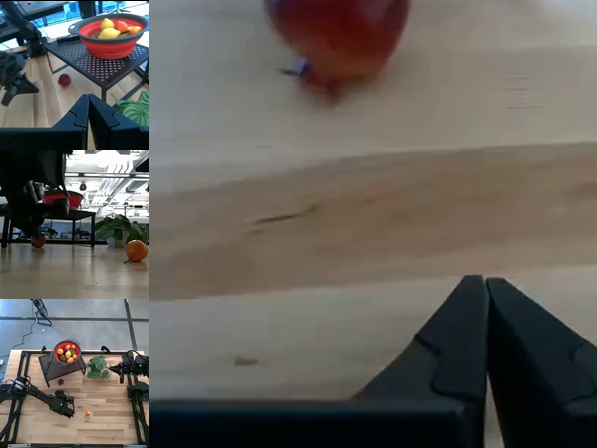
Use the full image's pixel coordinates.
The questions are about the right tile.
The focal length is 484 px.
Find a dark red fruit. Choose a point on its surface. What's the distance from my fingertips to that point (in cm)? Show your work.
Where the fingertips would meet: at (482, 298), depth ≈ 11.0 cm
Dark red fruit: at (337, 5), depth ≈ 14.1 cm
Forward = object depth − fingertip depth = 14.1 − 11.0 = 3.1 cm
Right of the fingertips ≈ -4.0 cm
Down from the fingertips ≈ -8.1 cm
Straight-line distance = √(forward² + right² + down²) = √(3.1² + (-4.0)² + (-8.1)²) = 9.6 cm
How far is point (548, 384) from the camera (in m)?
0.06
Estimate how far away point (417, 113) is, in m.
0.17
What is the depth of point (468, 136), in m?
0.17
